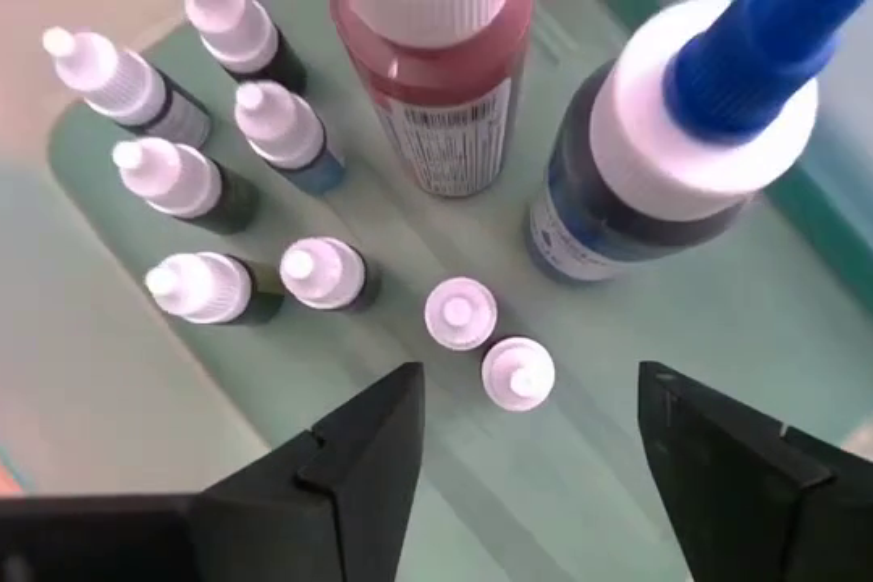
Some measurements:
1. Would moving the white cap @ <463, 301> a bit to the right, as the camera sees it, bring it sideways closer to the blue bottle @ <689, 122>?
Yes
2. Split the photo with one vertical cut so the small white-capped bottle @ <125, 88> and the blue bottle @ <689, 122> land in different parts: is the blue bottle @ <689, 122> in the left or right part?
Right
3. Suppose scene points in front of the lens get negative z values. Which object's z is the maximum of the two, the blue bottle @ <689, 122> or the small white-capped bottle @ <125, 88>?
The blue bottle
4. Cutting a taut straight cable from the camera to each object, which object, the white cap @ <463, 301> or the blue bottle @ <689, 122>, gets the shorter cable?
The blue bottle
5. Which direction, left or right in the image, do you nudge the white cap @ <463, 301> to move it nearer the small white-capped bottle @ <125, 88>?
Left
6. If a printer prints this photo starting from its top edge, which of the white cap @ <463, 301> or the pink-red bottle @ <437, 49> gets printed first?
The pink-red bottle
